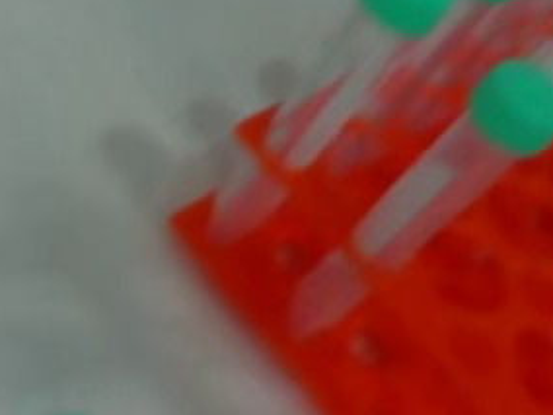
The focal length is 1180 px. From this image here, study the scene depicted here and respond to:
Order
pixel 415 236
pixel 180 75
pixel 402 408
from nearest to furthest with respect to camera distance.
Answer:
pixel 415 236, pixel 402 408, pixel 180 75

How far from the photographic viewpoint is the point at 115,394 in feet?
1.04

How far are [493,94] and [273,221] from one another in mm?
108

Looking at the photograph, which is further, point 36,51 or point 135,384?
point 36,51

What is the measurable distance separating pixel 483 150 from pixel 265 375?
4.01 inches

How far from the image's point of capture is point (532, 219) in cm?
36.2

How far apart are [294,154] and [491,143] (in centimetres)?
5.9

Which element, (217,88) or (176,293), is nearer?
(176,293)

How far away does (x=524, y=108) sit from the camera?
27.1 centimetres

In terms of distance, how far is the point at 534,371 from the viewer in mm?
334

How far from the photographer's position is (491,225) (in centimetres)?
35.1

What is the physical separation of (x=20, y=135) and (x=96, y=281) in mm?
53

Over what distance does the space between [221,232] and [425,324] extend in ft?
0.23

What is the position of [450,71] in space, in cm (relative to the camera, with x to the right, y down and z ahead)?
(5.0, -3.9, 35.6)

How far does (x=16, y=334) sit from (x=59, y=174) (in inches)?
2.31

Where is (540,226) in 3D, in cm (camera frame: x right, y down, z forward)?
(7.6, 0.6, 36.1)

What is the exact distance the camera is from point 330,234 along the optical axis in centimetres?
31.7

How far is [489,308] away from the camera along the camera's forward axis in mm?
330

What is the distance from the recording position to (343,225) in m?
0.32

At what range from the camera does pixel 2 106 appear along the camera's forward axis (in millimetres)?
354

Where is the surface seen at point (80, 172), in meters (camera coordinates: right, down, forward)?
(-0.059, -0.011, 0.354)

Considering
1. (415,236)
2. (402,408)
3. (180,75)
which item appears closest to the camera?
(415,236)
